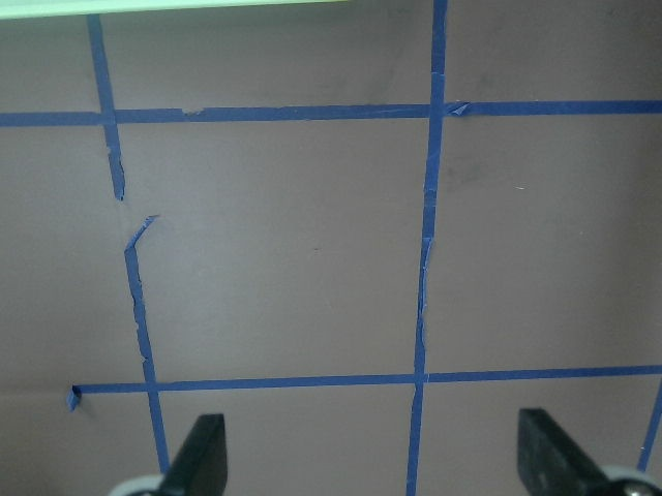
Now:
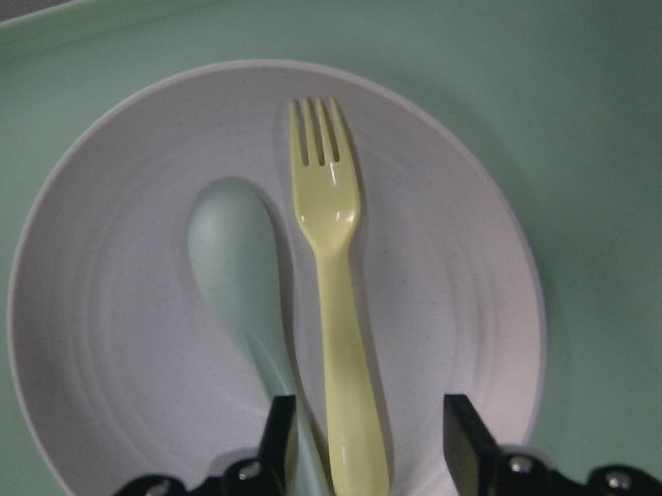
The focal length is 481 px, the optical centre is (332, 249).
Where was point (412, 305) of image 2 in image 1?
out of view
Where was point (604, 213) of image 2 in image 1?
out of view
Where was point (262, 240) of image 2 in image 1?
out of view
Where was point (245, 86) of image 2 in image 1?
out of view
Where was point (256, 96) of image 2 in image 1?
out of view
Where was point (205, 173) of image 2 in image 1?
out of view
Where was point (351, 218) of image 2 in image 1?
out of view
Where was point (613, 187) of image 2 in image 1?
out of view
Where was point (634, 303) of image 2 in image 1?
out of view
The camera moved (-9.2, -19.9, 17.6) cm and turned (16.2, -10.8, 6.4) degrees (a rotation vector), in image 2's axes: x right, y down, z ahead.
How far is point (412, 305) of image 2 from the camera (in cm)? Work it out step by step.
In image 1: out of view, so can't triangulate
Estimated depth ~ 18.7 cm
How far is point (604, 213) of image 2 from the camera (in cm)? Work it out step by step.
In image 1: out of view, so can't triangulate
Estimated depth ~ 18.0 cm
